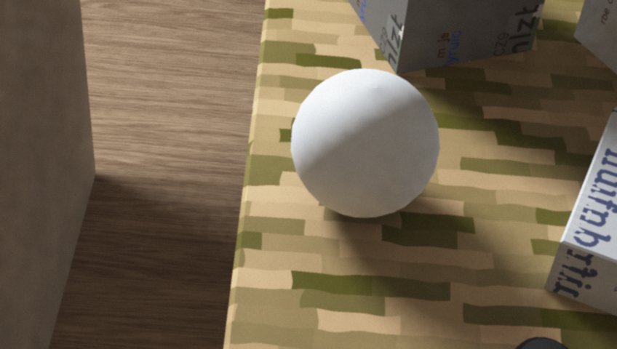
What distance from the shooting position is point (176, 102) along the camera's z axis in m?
1.477

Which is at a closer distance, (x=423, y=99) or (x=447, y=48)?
(x=423, y=99)

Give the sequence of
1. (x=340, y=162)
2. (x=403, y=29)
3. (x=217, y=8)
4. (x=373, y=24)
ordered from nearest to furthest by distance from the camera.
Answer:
(x=340, y=162) < (x=403, y=29) < (x=373, y=24) < (x=217, y=8)

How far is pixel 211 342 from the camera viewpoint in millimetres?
1185

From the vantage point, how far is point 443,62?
0.488 m

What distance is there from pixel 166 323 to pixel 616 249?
2.880ft

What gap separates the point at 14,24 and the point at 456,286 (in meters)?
0.630

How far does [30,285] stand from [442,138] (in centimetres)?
70.0

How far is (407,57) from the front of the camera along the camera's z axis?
0.478 meters

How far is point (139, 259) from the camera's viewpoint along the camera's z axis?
1.265 meters

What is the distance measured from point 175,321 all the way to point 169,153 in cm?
28.0

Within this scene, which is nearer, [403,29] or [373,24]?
[403,29]

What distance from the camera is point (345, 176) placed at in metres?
0.381

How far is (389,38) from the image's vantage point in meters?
0.481

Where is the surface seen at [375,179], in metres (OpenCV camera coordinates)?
(0.024, 0.002, 0.381)

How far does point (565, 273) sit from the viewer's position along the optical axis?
0.386 m

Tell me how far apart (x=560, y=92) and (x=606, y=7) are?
46 millimetres

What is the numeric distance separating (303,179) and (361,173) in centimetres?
2.9

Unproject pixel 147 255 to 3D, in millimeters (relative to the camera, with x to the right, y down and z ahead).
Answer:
(-193, 97, 1270)

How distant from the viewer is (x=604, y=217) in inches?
15.29

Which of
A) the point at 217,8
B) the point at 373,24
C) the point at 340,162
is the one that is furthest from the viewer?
the point at 217,8

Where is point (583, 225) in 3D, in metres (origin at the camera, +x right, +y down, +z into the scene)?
(0.100, 0.018, 0.384)
